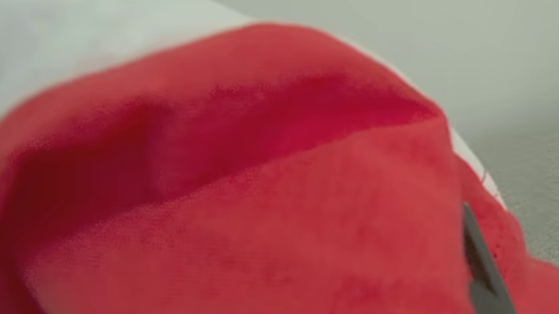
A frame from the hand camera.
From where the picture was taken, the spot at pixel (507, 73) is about 52.5 centimetres away.
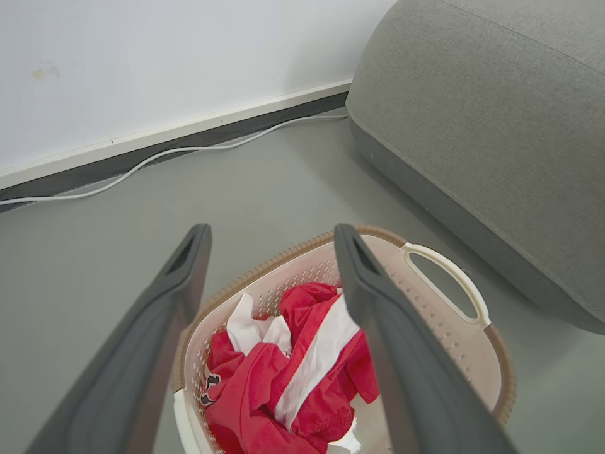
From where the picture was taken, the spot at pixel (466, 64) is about 38.0 centimetres away.
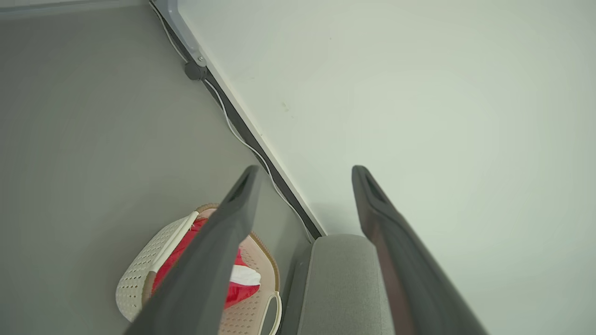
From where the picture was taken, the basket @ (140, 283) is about 27.8 centimetres away.
